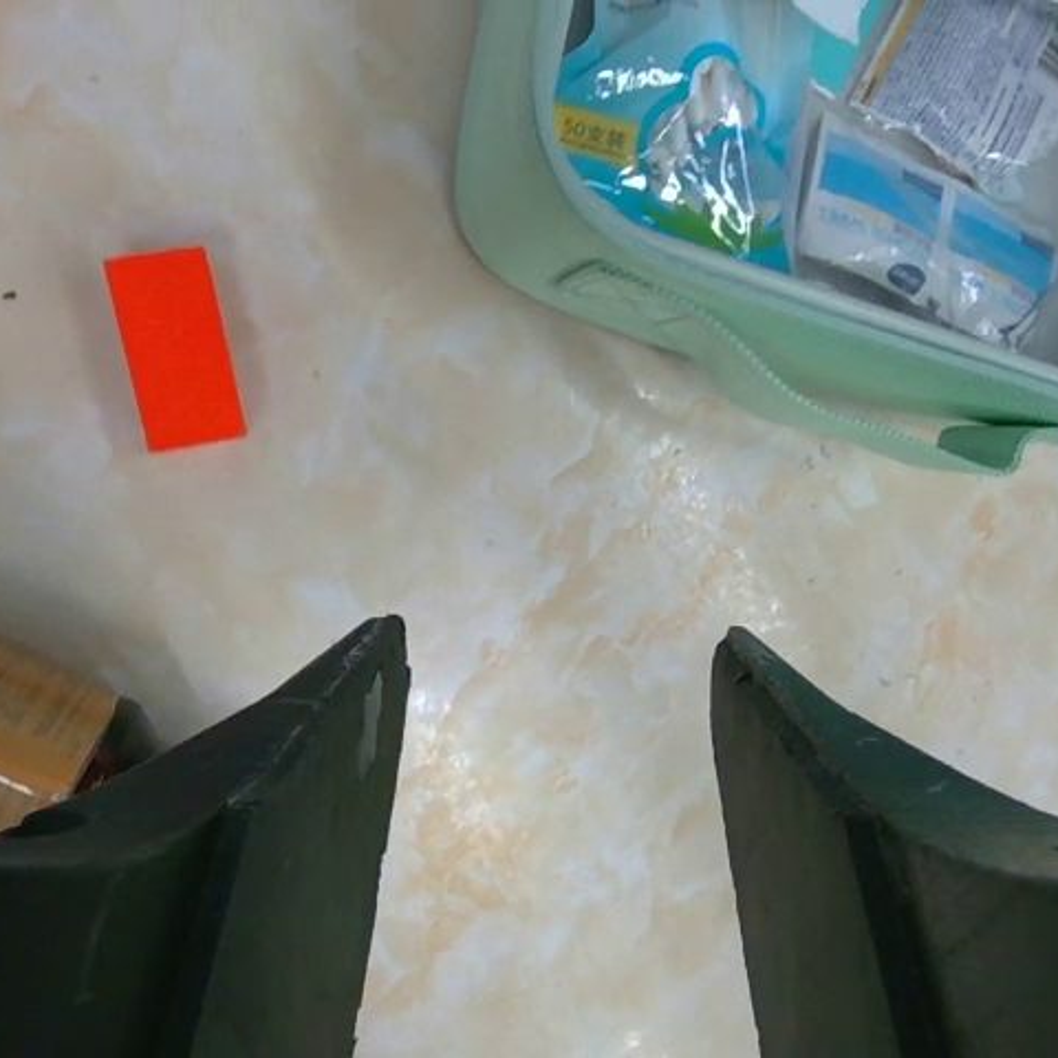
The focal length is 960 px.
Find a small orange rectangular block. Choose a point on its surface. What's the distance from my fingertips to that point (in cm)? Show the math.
Where the fingertips would meet: at (551, 653), depth ≈ 14.9 cm
Small orange rectangular block: at (162, 292), depth ≈ 24.2 cm
Forward = object depth - fingertip depth = 24.2 - 14.9 = 9.3 cm
Right of the fingertips ≈ -9.9 cm
Down from the fingertips ≈ -8.0 cm
Distance = √(forward² + right² + down²) = √(9.3² + (-9.9)² + (-8.0)²) = 15.8 cm
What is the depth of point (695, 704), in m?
0.33
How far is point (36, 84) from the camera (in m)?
0.25
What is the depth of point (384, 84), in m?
0.28
